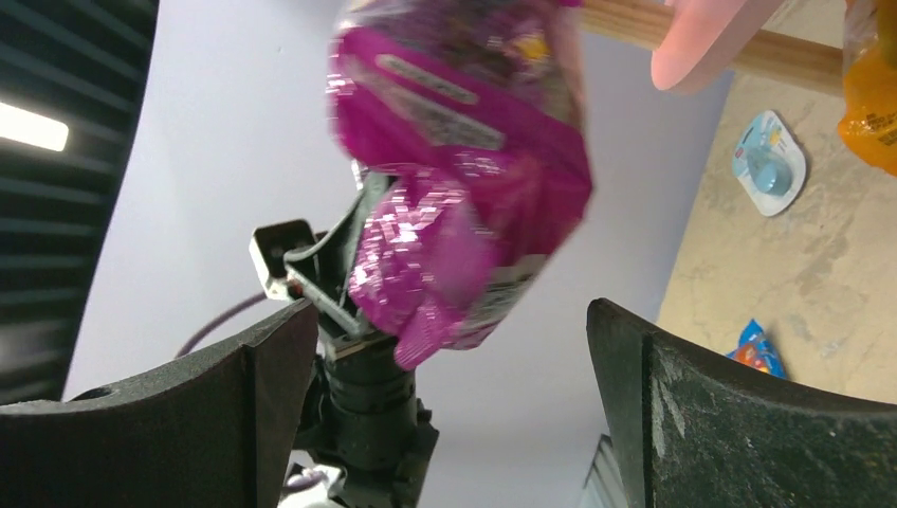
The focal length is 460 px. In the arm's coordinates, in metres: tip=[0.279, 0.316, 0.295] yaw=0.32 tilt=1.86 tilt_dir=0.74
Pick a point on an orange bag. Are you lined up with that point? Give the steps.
Orange bag: at (867, 127)
Spot straight below the gripper: (452, 308)
Gap right in the picture: about 0.179 m
Gap up in the picture: about 0.076 m
Picture right, in the arm's axes = (cos(yaw), sin(yaw)) = (cos(0.32), sin(0.32)) = (0.949, 0.315)
Picture up, in the arm's axes = (-sin(yaw), cos(yaw)) = (-0.315, 0.949)
Move = gap right * picture right + gap up * picture up = 0.179 * (0.949, 0.315) + 0.076 * (-0.315, 0.949) = (0.146, 0.129) m
Target = tip + move = (0.279, 0.316) + (0.146, 0.129) = (0.425, 0.445) m
Length of the move = sqrt(0.146^2 + 0.129^2) = 0.195 m
Lined up (within 0.02 m)? 0.195 >= 0.02, so no
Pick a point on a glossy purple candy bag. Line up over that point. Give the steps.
Glossy purple candy bag: at (456, 89)
Spot straight below the gripper: (452, 308)
Gap right in the picture: about 0.058 m
Gap up in the picture: about -0.031 m, after correcting for the viewing angle (in raw pixels, the point is above the landing spot)
Picture right, in the arm's axes = (cos(yaw), sin(yaw)) = (cos(0.32), sin(0.32)) = (0.949, 0.315)
Picture up, in the arm's axes = (-sin(yaw), cos(yaw)) = (-0.315, 0.949)
Move = gap right * picture right + gap up * picture up = 0.058 * (0.949, 0.315) + (-0.031) * (-0.315, 0.949) = (0.065, -0.011) m
Target = tip + move = (0.279, 0.316) + (0.065, -0.011) = (0.344, 0.305) m
Length of the move = sqrt(0.065^2 + (-0.011)^2) = 0.066 m
Lined up to begin with (within 0.02 m)? 0.066 >= 0.02, so no
